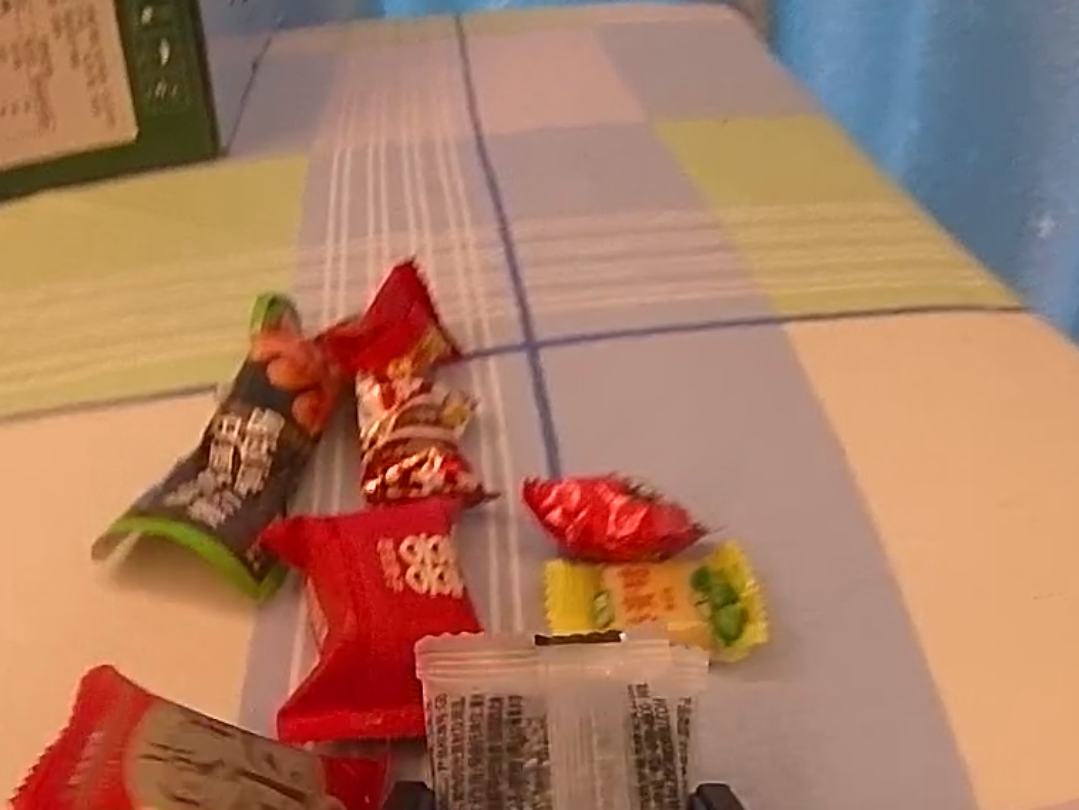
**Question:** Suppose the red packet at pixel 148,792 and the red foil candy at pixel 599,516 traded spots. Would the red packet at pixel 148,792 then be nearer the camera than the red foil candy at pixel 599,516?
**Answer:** no

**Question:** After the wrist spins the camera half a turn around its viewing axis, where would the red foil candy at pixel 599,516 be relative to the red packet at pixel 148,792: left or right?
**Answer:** left

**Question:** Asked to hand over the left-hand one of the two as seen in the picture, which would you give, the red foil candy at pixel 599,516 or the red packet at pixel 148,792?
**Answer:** the red packet

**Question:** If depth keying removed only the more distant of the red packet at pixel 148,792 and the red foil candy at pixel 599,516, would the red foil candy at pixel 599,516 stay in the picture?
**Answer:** no

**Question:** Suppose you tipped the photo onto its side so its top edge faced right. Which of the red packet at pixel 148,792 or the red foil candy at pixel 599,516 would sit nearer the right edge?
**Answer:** the red foil candy

